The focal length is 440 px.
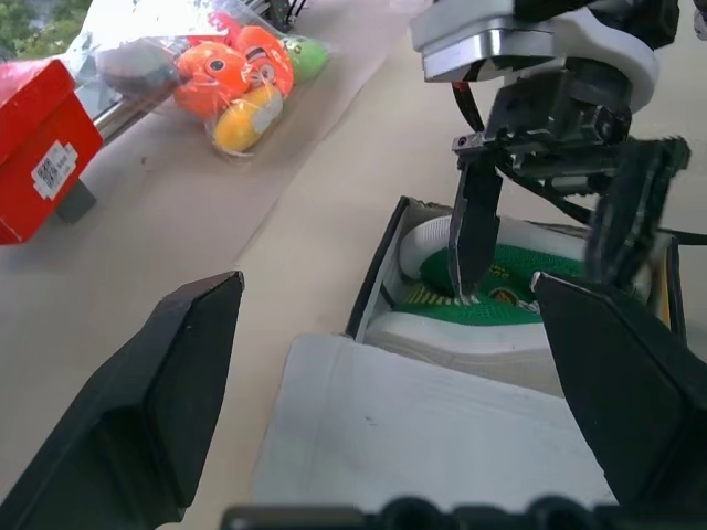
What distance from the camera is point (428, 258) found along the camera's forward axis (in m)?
0.31

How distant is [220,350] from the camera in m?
0.09

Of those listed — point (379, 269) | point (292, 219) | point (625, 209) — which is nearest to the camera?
point (625, 209)

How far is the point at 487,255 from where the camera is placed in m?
0.24

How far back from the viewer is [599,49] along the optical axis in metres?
0.17

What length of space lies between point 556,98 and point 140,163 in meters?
0.43

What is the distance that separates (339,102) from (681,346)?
47.5cm

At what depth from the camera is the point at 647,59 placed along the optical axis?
0.19m

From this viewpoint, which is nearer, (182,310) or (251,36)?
(182,310)

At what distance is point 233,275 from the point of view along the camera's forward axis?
9.6 cm

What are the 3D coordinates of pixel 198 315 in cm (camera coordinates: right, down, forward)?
(-2.7, 0.9, 7.7)

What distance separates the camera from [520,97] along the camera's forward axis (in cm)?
19.7

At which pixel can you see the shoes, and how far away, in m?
(508, 277), 0.286 m

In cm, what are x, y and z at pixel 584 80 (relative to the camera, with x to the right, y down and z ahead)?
(9.9, -8.0, 18.3)

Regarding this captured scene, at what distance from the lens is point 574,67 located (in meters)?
0.18

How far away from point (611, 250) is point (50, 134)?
418 millimetres

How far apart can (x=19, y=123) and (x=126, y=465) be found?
0.38 meters

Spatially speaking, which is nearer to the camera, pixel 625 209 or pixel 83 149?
pixel 625 209
